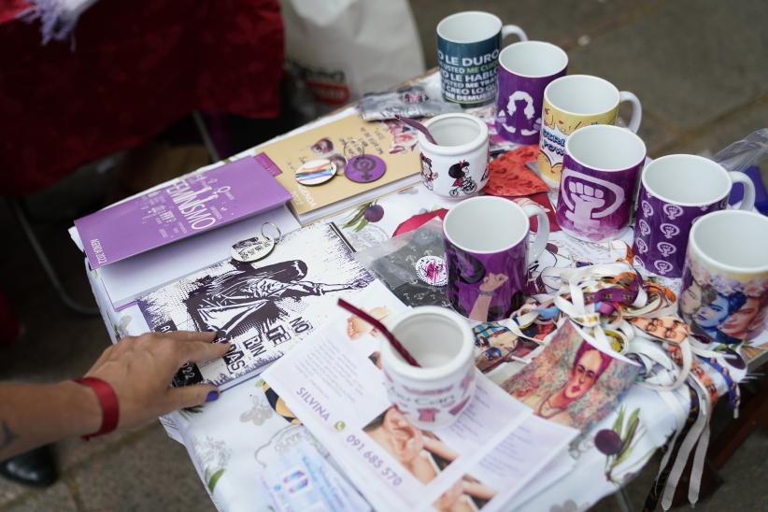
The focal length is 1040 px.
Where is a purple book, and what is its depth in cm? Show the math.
Location: (179, 211)
Edge pixels: (82, 243), (275, 179)
Size in the image = √((275 - 82)² + (243 - 179)²) = 203 px
Actual size ≈ 20.5 cm
Depth = focal length · actual size / size in the image = 1040 · 20.5 / 203 = 105.0 cm
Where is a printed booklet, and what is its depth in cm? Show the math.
Location: (259, 302)
Edge pixels: (152, 330), (356, 261)
Size in the image = √((356 - 152)² + (330 - 261)²) = 215 px
Actual size ≈ 20.3 cm
Depth = focal length · actual size / size in the image = 1040 · 20.3 / 215 = 98.2 cm
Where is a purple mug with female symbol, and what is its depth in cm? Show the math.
Location: (679, 206)
Edge pixels: (636, 261), (715, 163)
Size in the image = √((715 - 636)² + (261 - 163)²) = 126 px
Actual size ≈ 11.4 cm
Depth = focal length · actual size / size in the image = 1040 · 11.4 / 126 = 94.1 cm
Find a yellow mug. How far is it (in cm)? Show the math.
Location: (576, 115)
Edge pixels: (536, 158), (611, 83)
Size in the image = √((611 - 536)² + (158 - 83)²) = 106 px
Actual size ≈ 10.8 cm
Depth = focal length · actual size / size in the image = 1040 · 10.8 / 106 = 106.0 cm
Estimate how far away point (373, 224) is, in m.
1.05
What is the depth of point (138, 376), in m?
0.89
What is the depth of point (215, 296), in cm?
99.2
